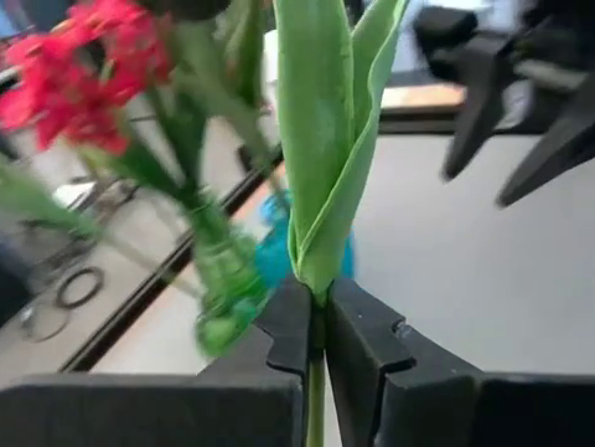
What's the z-distance of the spot at (444,312) from the camera?
roughly 14.5 inches
Report the point-to-point distance between the spot at (444,312) and the spot at (81,96).
roughly 13.6 inches
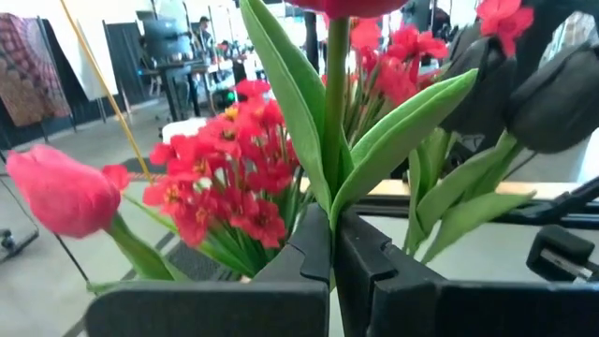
What's the z-distance of the spot at (501,61) from the camera?
roughly 4.8 inches
Report the point-to-point distance between the spot at (211,93) and the spot at (160,203).
roughly 153.7 inches
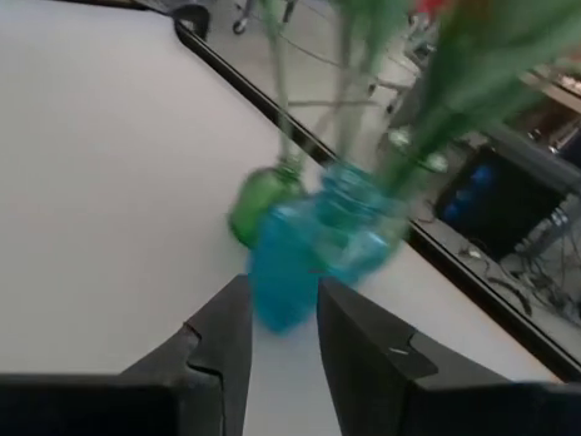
What's the z-distance of the spot at (71,282) from the camera?
roughly 10.4 inches
Report the point-to-point distance between the spot at (521,400) and the spot at (71,282).
roughly 11.1 inches
